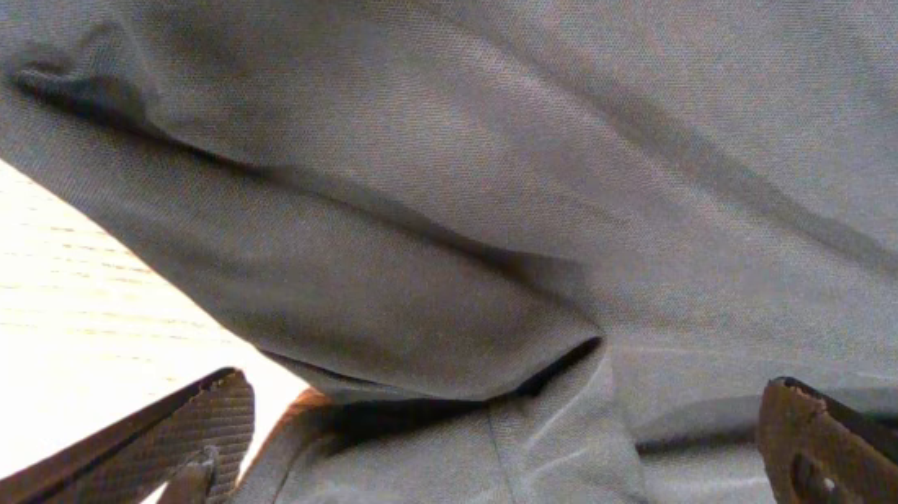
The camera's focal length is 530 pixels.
I can touch the garment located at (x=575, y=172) with my fingertips by moving two centimetres to the right, one centimetre up and nine centimetres forward.
